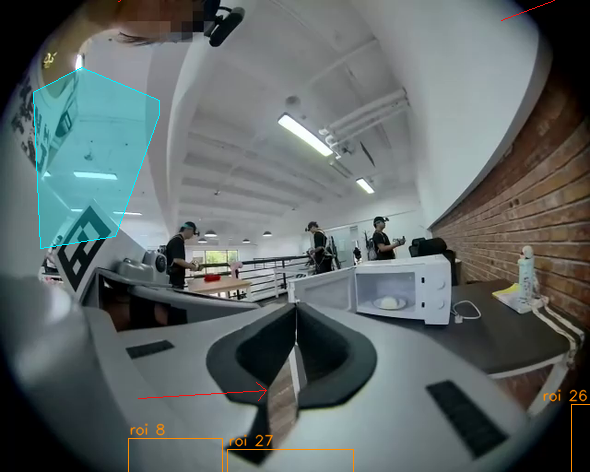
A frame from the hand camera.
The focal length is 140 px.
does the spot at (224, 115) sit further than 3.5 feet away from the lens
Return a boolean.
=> true
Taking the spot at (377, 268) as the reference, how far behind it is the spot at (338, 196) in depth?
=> roughly 16.5 feet
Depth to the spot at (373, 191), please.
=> roughly 13.3 feet
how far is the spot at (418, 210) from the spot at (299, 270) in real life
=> roughly 13.7 feet
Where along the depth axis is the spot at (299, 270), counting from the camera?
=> roughly 10.1 feet
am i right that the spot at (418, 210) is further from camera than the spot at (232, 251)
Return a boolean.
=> false
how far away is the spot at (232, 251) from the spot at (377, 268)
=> roughly 18.6 feet
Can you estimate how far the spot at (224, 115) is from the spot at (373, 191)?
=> roughly 14.4 feet
